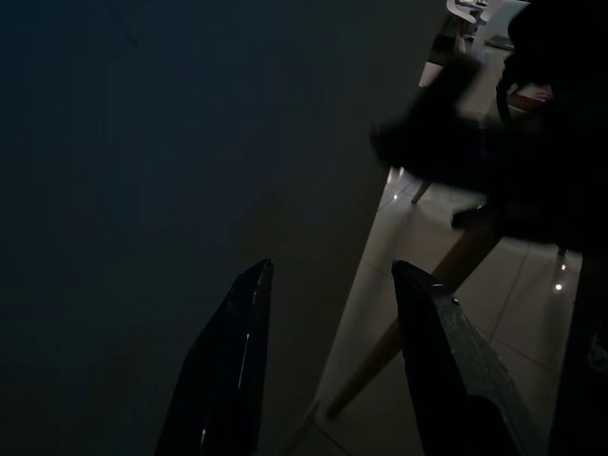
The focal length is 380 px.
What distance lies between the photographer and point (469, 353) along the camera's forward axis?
70mm

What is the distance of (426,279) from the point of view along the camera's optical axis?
93mm

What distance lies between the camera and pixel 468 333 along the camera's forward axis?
0.076m

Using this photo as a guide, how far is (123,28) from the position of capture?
14.6cm

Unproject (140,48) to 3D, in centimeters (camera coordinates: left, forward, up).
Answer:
(6.8, 15.6, 7.6)

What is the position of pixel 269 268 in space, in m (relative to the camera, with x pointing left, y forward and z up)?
(0.009, 0.104, -0.010)

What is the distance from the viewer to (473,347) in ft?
0.237

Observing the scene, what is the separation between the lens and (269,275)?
4.07 inches

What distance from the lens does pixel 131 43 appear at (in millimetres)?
152

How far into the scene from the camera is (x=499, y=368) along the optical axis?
2.73 inches

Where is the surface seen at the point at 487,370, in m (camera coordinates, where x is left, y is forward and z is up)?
(-0.033, 0.068, -0.025)

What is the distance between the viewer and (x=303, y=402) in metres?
0.757
